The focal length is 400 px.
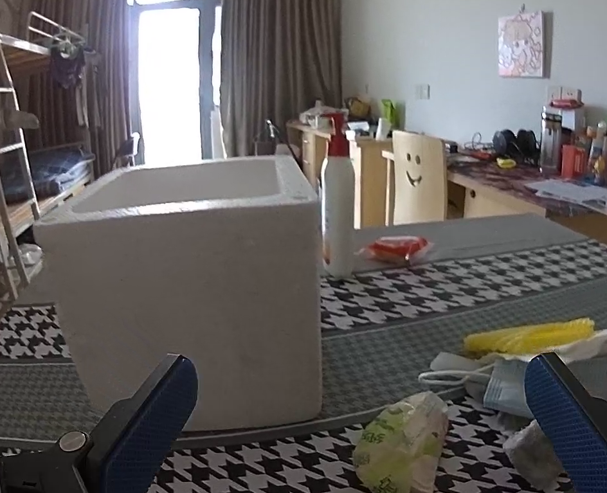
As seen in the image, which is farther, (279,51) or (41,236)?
(279,51)

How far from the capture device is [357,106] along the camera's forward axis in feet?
10.009

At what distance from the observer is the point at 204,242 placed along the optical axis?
0.207 meters

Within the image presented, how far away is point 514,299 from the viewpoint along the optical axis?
40.7 centimetres

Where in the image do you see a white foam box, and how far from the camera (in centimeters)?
(190, 288), 21.6 centimeters

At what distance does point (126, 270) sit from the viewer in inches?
8.14

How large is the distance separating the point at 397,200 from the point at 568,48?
37.12 inches

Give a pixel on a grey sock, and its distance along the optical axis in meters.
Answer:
(531, 456), 0.178 meters

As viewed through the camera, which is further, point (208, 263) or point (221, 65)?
point (221, 65)

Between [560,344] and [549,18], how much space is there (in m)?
1.597

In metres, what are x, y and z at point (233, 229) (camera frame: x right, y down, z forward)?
(-0.037, -0.009, 0.207)

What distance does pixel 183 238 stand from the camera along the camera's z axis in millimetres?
205

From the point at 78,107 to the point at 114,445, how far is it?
3589mm

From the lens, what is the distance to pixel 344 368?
1.061 ft

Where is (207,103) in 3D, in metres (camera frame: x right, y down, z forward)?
(-0.981, -1.391, 3.669)

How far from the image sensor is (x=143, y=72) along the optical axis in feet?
11.169

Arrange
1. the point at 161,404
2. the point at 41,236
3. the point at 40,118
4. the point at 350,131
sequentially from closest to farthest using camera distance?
the point at 161,404 < the point at 41,236 < the point at 350,131 < the point at 40,118

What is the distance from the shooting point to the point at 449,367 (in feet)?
0.960

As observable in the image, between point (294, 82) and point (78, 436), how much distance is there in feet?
12.907

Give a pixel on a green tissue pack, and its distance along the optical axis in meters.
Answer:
[402, 443], 0.209 meters
